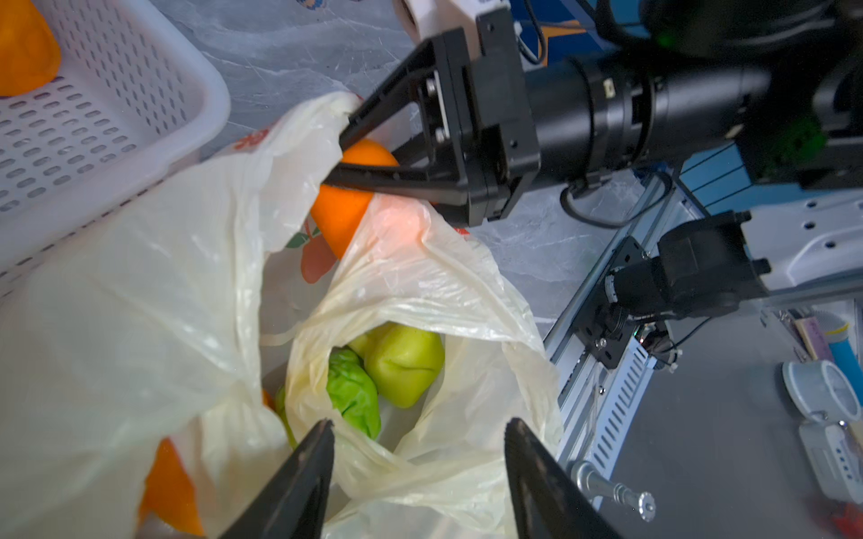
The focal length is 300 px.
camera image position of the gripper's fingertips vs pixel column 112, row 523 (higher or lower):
higher
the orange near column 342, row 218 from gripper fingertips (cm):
9.7
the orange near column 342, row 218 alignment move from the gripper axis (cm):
left by 3.7; up by 4.0
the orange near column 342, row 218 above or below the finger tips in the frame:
above
